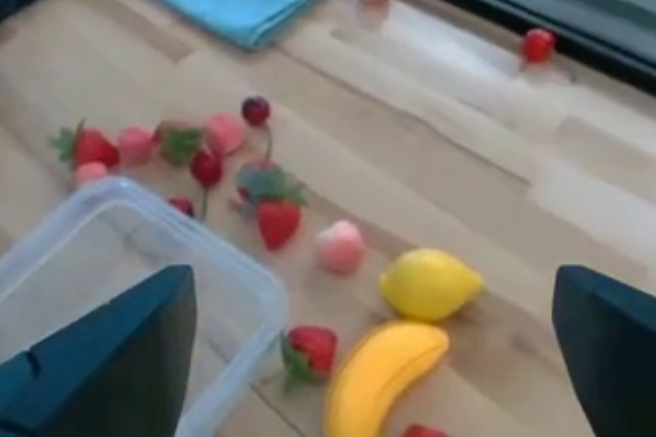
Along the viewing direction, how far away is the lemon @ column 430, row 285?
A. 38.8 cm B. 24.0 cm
A
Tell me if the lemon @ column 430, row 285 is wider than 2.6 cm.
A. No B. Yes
B
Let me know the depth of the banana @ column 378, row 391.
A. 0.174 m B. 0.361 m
B
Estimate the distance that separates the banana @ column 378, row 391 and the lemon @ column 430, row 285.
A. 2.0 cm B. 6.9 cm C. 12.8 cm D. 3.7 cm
B
